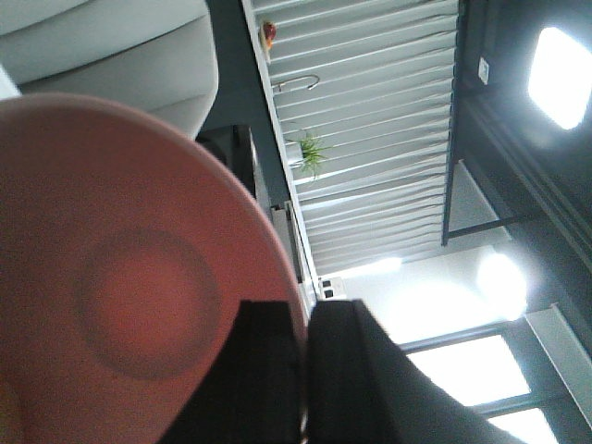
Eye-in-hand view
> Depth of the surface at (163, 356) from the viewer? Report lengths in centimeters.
Approx. 17.6 cm.
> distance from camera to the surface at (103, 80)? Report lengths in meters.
Approx. 0.972 m.
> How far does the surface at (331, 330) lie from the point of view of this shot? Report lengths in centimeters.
Approx. 10.8 cm.
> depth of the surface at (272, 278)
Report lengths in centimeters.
Approx. 15.3 cm.
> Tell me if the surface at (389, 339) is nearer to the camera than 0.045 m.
No.
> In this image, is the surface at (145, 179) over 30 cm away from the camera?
No.
